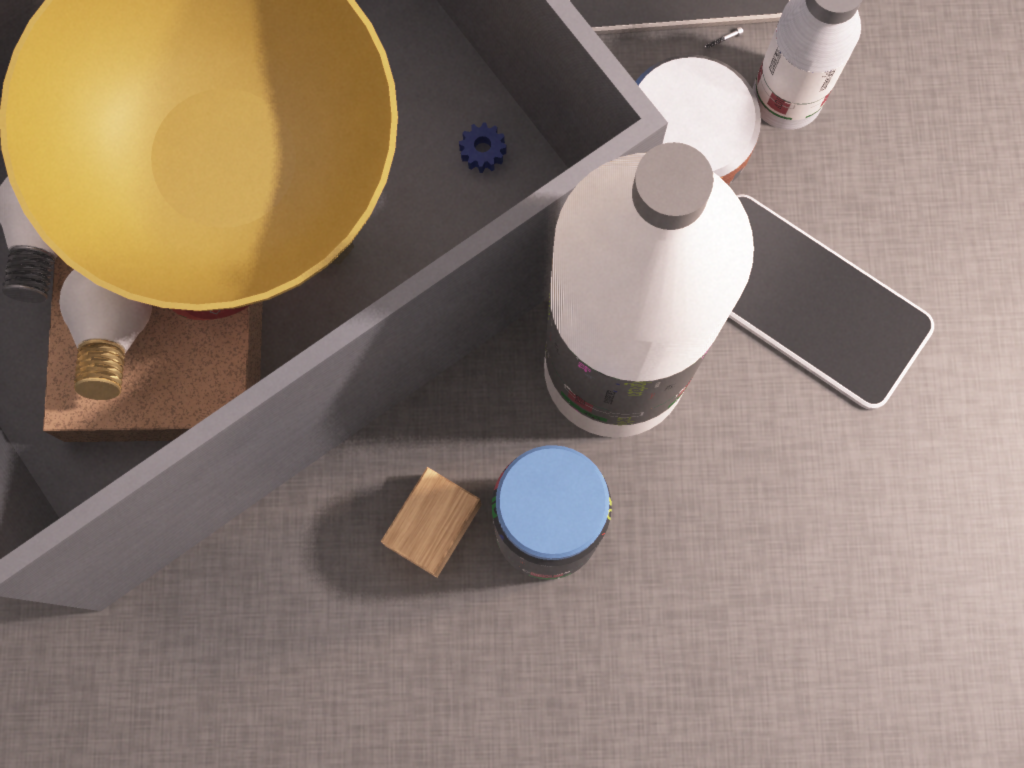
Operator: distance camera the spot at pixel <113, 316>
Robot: It's roughly 71.3 centimetres from the lens.
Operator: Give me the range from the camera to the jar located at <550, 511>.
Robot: The depth is 65.0 centimetres.
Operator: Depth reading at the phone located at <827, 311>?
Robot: The phone located at <827, 311> sits about 79.3 centimetres away.
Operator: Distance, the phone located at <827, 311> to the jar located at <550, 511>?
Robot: Somewhere around 25.1 centimetres.
